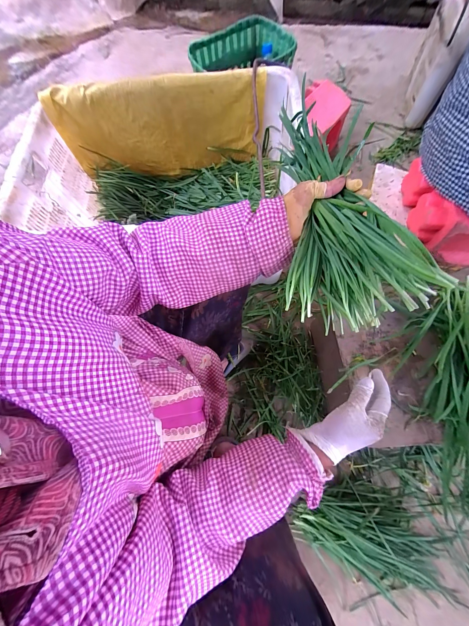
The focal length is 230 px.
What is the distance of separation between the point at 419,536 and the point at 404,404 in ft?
1.215

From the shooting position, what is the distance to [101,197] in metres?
0.764

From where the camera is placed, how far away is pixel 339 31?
127.2 cm

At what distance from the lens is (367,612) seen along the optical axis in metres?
0.516

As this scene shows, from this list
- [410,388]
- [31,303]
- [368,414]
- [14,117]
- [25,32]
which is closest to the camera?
[31,303]

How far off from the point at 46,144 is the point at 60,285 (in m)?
0.620

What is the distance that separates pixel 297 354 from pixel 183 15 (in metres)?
2.089

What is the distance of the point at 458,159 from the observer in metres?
0.557

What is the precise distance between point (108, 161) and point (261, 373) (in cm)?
81.3

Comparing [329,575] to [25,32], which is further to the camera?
[25,32]

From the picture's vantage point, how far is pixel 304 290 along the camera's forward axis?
30.9 centimetres

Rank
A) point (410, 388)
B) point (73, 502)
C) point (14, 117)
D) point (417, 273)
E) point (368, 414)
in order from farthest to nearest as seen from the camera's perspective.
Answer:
point (14, 117)
point (410, 388)
point (368, 414)
point (417, 273)
point (73, 502)

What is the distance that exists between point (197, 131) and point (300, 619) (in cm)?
99.5

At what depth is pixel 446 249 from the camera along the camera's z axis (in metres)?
0.673

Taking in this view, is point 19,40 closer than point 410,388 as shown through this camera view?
No

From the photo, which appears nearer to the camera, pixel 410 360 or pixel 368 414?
pixel 368 414

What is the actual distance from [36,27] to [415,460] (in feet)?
8.566

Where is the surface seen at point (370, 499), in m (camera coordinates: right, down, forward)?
(0.336, 0.459, 0.569)

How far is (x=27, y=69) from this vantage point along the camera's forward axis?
48.88 inches

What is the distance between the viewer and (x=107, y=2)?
125.8 centimetres

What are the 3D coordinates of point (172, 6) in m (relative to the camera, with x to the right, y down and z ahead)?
(-0.375, -1.857, 1.422)

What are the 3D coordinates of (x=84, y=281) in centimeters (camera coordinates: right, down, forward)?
(-16.8, -3.6, 26.2)

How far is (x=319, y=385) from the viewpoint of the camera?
0.651 metres
